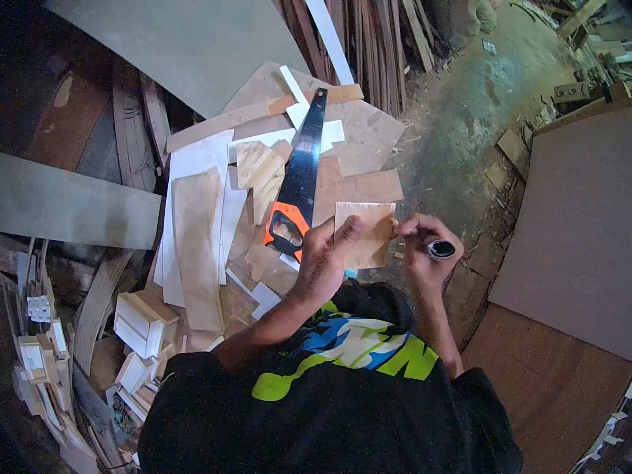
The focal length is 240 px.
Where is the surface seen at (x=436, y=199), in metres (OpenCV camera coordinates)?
(0.735, -0.234, 1.343)

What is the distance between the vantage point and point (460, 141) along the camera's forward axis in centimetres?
130.9

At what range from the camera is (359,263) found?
0.310 metres

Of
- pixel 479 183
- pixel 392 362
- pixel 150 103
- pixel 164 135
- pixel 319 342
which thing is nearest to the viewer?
pixel 392 362

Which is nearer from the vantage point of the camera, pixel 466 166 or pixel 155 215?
pixel 155 215

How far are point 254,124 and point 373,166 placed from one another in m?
0.374

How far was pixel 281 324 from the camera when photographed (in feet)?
1.003

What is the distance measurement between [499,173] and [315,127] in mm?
1397

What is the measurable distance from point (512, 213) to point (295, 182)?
4.902 feet

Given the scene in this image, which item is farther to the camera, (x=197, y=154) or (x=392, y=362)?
(x=197, y=154)

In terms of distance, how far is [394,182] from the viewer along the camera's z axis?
2.060ft

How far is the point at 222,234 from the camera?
67.2 centimetres

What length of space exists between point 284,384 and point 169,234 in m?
0.641

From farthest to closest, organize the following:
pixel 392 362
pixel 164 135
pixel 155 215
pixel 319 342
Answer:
pixel 155 215
pixel 164 135
pixel 319 342
pixel 392 362

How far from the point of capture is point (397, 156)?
1372 millimetres

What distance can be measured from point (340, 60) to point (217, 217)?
32.81 inches

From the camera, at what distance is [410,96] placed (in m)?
1.326

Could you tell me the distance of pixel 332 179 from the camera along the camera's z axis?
2.123 ft

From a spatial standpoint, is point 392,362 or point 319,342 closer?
point 392,362

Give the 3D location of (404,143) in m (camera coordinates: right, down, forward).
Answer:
(0.546, -0.585, 1.365)

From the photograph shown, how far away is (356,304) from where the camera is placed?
0.427 m

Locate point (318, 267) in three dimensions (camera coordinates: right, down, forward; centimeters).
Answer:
(0.3, 3.3, 26.4)

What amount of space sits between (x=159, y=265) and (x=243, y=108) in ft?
1.863
